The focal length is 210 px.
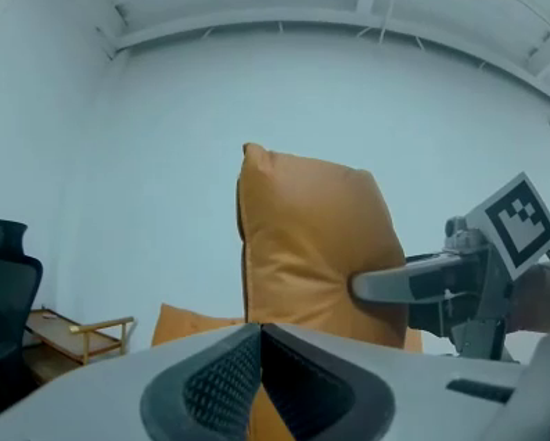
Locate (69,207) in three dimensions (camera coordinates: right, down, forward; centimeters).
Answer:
(-125.8, -8.7, 95.0)

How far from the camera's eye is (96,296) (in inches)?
33.71

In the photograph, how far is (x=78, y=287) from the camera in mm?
863

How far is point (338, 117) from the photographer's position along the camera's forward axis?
41.28 inches

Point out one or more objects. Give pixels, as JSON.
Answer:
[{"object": "pillow", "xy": [313, 265]}]

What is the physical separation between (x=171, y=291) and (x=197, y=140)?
30.83 inches

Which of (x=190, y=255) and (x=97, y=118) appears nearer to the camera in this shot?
(x=190, y=255)

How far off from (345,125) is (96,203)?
4.800ft

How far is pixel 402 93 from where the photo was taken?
1.090m

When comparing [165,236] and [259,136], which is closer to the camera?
[165,236]

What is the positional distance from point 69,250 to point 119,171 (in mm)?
573

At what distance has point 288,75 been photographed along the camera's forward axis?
1125 mm

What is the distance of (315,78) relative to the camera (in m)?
1.116

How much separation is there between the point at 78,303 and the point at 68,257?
281mm

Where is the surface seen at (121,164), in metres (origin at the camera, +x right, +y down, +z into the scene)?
(-0.891, -0.335, 1.017)

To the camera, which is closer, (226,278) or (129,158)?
(226,278)

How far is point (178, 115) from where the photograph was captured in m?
1.078

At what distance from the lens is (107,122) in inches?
42.92
